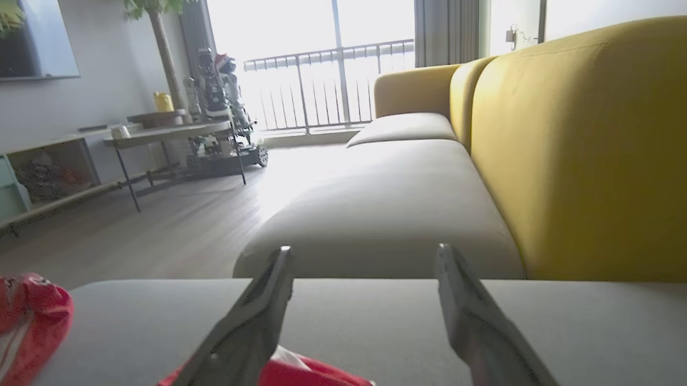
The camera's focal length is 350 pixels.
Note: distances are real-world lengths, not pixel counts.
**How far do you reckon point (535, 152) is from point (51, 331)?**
71cm.

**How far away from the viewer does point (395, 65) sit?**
337cm.

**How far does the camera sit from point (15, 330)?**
40cm.

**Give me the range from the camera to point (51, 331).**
40cm.

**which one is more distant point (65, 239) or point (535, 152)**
Point (65, 239).

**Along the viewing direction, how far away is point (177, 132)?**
222cm.

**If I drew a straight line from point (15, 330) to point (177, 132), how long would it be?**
200cm.

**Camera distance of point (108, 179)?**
237cm.

